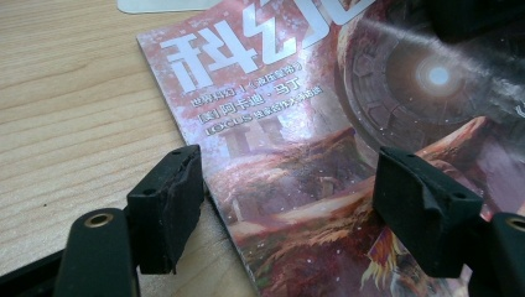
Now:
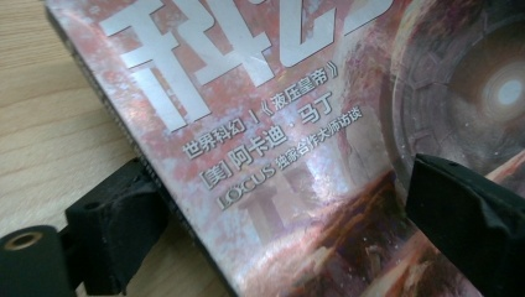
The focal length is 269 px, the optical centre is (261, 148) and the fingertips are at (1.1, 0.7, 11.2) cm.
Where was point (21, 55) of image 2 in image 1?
[116, 49]
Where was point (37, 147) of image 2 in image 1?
[120, 109]
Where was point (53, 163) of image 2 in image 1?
[131, 120]
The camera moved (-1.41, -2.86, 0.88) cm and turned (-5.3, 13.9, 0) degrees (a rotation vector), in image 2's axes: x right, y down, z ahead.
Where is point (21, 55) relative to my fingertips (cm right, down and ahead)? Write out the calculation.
Match in image 1: (116, 49)
Lens distortion: small
Corrected for the turn = (116, 49) rotated by (5.3, -13.9, 0) degrees = (7, -3)
Disparity in y = -3 - 55 = -58 px
Pixels from centre = -3 - 148 = -151 px
Depth = (focal length * move down - pixels from centre * move ahead) / disparity = (269 * (-2.86) - (-151) * 0.88) / (-58) = (-769.34 - (-132.88)) / (-58) = -636.46 / (-58) = 11.0 cm
Right of the camera = (x - centre x) * depth / focal length = (21 - 261) * 11.0 / 269 = -9.8 cm
Down from the camera = (y - centre y) * depth / focal length = (55 - 148) * 11.0 / 269 = -3.8 cm
Offset = (right, down, depth) - fingertips = (-9.8, -3.8, 11.0) - (1.1, 0.7, 11.2) = (-10.9, -4.5, -0.2) cm
Would the fingertips close on that exact spot? no
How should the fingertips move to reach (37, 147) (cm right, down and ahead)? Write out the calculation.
Match in image 1: (120, 109)
Lens distortion: small
Corrected for the turn = (120, 109) rotated by (5.3, -13.9, 0) degrees = (18, 73)
Disparity in y = 73 - 147 = -74 px
Pixels from centre = 73 - 148 = -75 px
Depth = (focal length * move down - pixels from centre * move ahead) / disparity = (269 * (-2.86) - (-75) * 0.88) / (-74) = (-769.34 - (-66)) / (-74) = -703.34 / (-74) = 9.5 cm
Right of the camera = (x - centre x) * depth / focal length = (37 - 261) * 9.5 / 269 = -7.9 cm
Down from the camera = (y - centre y) * depth / focal length = (147 - 148) * 9.5 / 269 = 0.0 cm
Offset = (right, down, depth) - fingertips = (-7.9, 0.0, 9.5) - (1.1, 0.7, 11.2) = (-9.0, -0.7, -1.7) cm
Would the fingertips close on that exact spot? no
